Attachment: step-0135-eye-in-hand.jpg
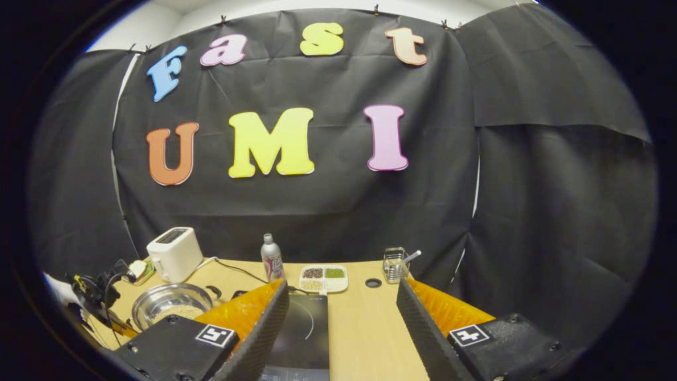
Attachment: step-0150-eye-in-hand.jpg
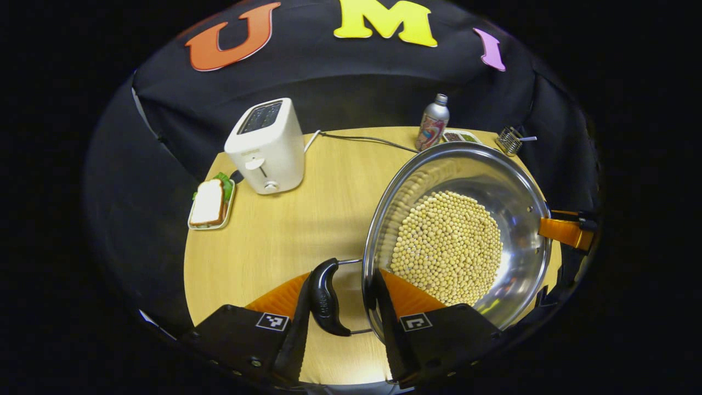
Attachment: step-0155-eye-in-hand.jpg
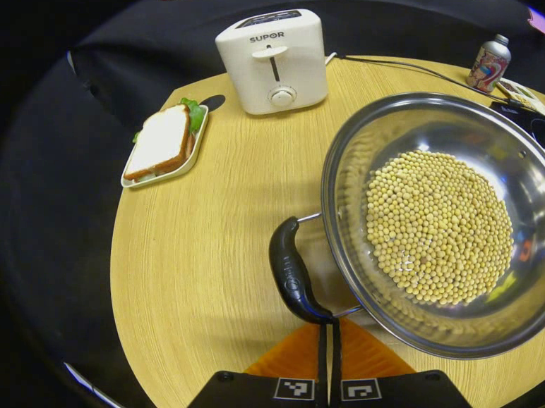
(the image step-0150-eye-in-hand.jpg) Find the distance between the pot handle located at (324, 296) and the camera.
10.6 centimetres
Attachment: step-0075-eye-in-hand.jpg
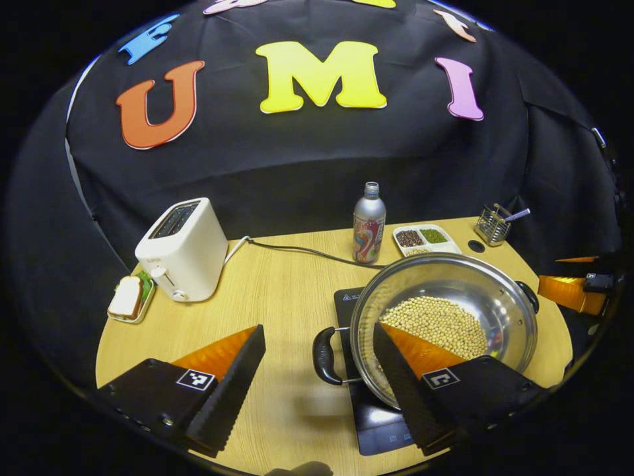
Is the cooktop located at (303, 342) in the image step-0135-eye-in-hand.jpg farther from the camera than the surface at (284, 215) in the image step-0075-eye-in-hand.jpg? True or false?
false
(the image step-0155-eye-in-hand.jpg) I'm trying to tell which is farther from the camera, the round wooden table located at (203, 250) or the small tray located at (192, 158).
the small tray
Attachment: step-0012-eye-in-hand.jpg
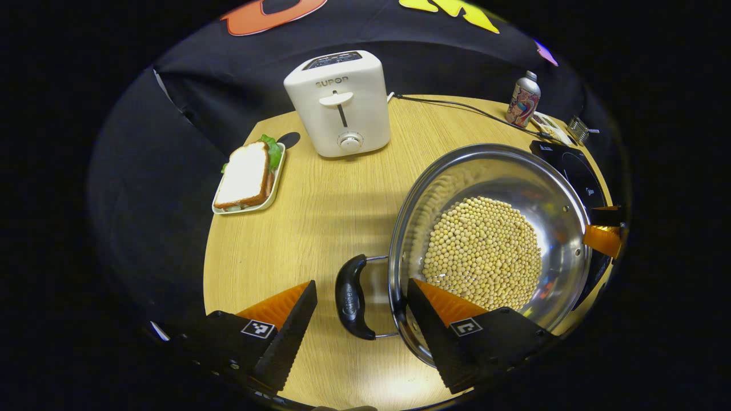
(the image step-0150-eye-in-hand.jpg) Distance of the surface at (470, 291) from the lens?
14.7 centimetres
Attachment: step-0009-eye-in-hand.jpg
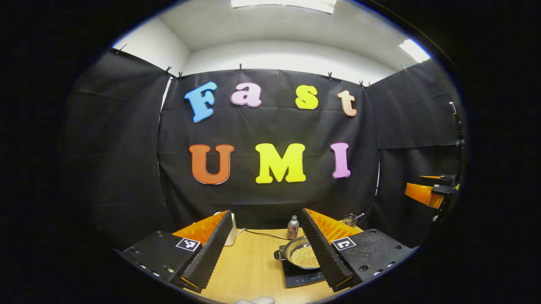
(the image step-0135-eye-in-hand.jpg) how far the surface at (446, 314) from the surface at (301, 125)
83.5 centimetres
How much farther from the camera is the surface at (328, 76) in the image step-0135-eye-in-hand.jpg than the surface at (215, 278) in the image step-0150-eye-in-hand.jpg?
52.5 centimetres
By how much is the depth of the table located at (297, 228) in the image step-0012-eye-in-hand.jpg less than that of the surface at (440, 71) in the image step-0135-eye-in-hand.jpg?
53.9 centimetres
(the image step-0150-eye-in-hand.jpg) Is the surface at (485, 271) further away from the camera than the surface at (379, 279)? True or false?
true
